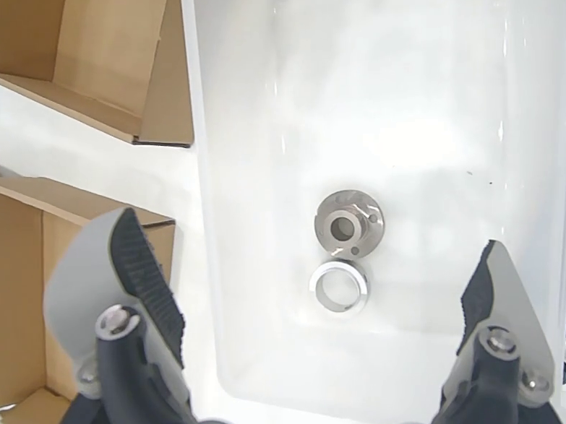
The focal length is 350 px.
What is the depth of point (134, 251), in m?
0.105
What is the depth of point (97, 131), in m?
0.361
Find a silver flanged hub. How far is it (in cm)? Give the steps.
Location: (349, 219)
Edge pixels: (314, 225), (383, 225)
Size in pixels = 383 − 314 = 69 px
True size ≈ 5.3 cm
Depth = focal length × true size ÷ size in pixels = 350 × 5.3 ÷ 69 = 26.9 cm
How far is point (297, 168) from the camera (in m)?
0.291
